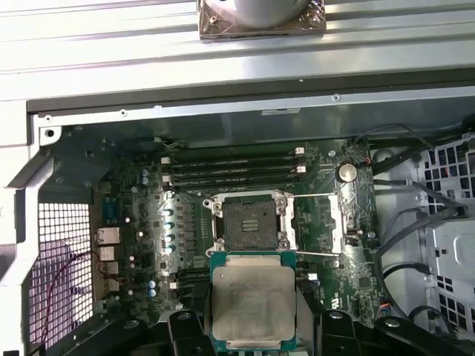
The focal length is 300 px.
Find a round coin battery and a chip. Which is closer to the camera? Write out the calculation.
Round coin battery: at (346, 173), depth ≈ 32.8 cm
Chip: at (252, 300), depth ≈ 15.4 cm
Compare the depths: 15.4 < 32.8
Closer to the camera: chip
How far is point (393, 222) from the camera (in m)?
0.340
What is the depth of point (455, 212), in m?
0.264
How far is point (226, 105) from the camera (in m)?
0.189
